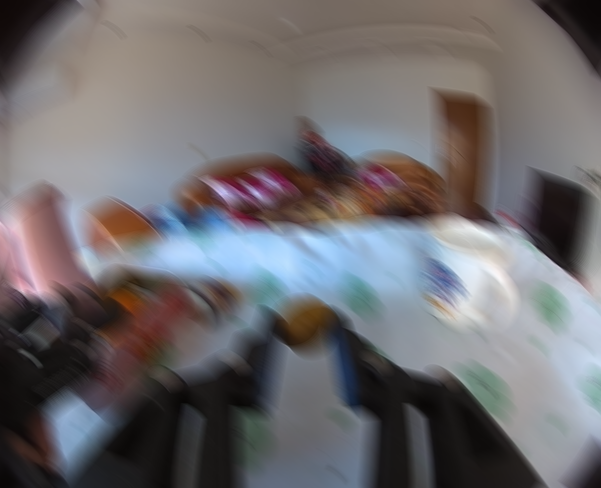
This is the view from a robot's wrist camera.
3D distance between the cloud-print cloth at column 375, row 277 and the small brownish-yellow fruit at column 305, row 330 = 8.5 inches
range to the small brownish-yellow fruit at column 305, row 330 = 4.2 inches
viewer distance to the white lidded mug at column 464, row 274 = 7.3 inches
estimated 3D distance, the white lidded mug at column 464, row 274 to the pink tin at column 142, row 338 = 13.2 inches
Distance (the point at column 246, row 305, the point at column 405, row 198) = 119.8 inches
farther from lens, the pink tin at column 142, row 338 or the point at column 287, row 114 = the point at column 287, row 114
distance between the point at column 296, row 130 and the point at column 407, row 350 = 179.5 inches
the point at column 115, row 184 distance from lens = 67.9 inches
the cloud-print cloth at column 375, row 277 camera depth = 11.8 inches
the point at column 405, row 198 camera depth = 110.9 inches
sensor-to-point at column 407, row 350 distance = 7.8 inches
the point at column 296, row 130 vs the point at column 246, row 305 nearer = the point at column 246, row 305
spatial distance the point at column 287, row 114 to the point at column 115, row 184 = 124.9 inches
